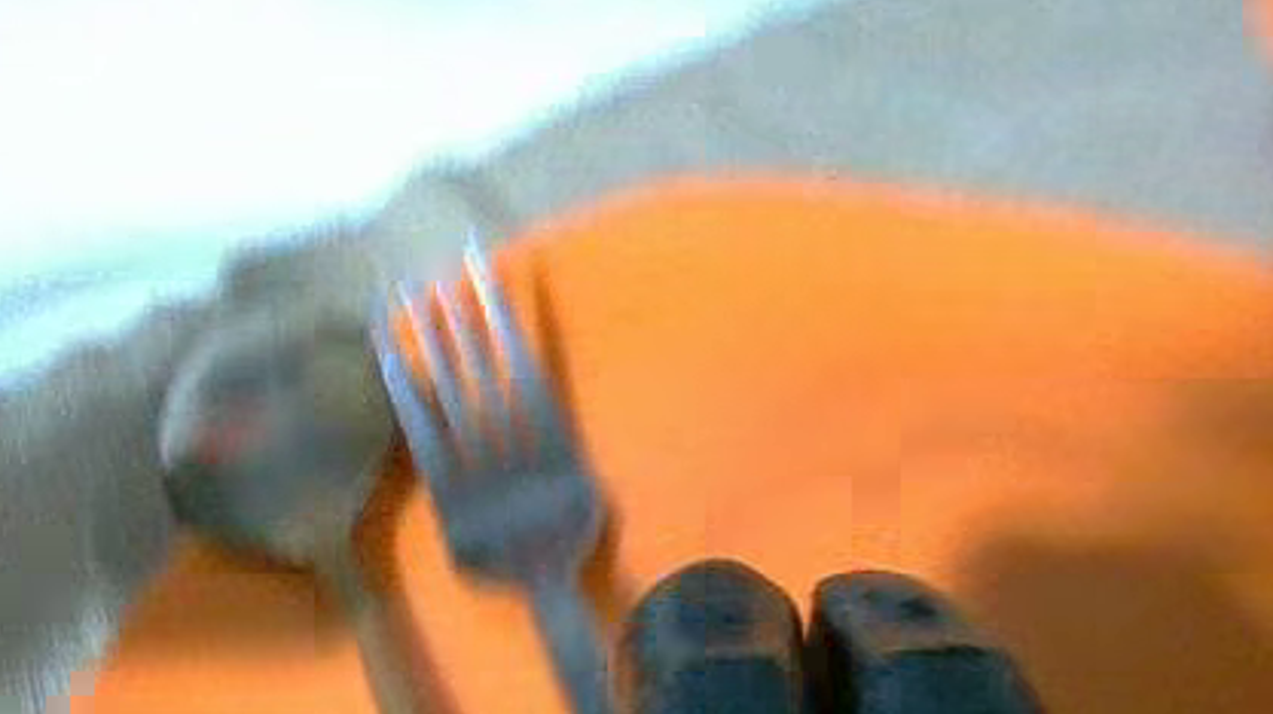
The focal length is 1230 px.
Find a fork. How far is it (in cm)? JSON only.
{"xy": [496, 477], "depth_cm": 18.8}
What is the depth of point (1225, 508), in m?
0.16
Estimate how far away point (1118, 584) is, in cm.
15.5
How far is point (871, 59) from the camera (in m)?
0.27
